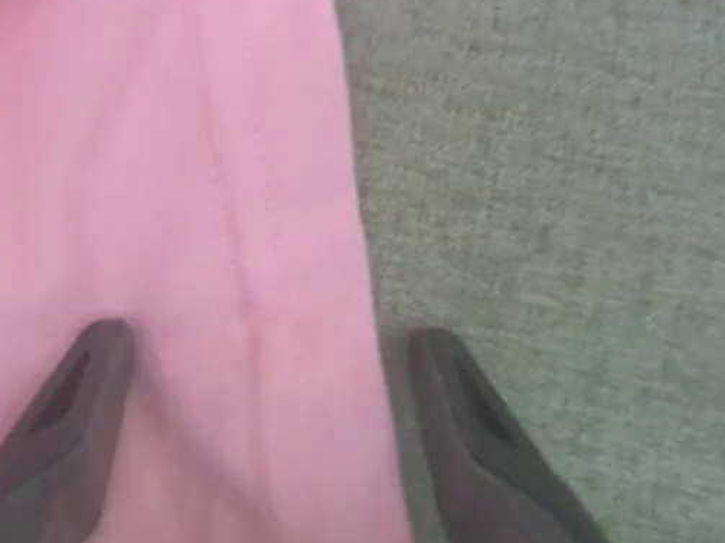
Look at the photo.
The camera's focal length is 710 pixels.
Camera distance of pixel (9, 200)? Answer in a sentence. The camera is separated from pixel (9, 200) by 9.9 centimetres.
Would you say pixel (551, 476) or pixel (630, 236) is farther from the camera? Answer in a sentence. Of pixel (551, 476) and pixel (630, 236), the one with the larger depth is pixel (630, 236).
how far between pixel (659, 365) and pixel (630, 236)
Answer in a sentence. distance from pixel (659, 365) to pixel (630, 236) is roughly 1.7 centimetres
Compute the norm of the vector from pixel (9, 200) to pixel (523, 317). Answer in a sentence. A straight line from pixel (9, 200) to pixel (523, 317) would be 7.6 centimetres long.
